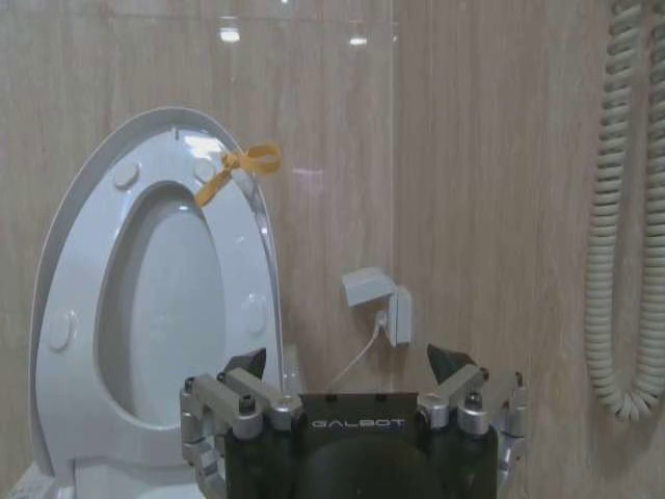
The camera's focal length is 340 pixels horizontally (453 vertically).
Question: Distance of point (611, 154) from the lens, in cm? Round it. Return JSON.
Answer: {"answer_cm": 29}

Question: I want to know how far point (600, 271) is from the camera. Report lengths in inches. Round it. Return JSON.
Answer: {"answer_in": 12}

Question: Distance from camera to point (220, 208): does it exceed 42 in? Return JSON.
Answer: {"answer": false}

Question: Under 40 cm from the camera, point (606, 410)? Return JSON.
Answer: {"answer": true}

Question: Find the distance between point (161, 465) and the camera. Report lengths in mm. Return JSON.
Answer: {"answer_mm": 524}

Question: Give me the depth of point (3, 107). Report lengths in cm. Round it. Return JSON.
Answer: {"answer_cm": 78}

